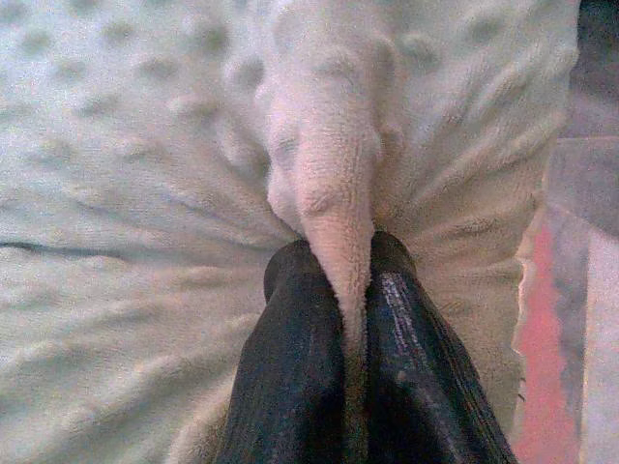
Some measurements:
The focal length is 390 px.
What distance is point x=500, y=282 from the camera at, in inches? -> ~4.1 inches
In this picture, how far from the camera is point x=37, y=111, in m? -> ~0.109 metres
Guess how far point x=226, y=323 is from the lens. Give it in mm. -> ~96 millimetres
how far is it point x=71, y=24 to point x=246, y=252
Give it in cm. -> ~8.5 centimetres
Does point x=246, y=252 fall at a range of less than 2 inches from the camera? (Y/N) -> N
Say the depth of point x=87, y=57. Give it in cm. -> ~10.9 centimetres
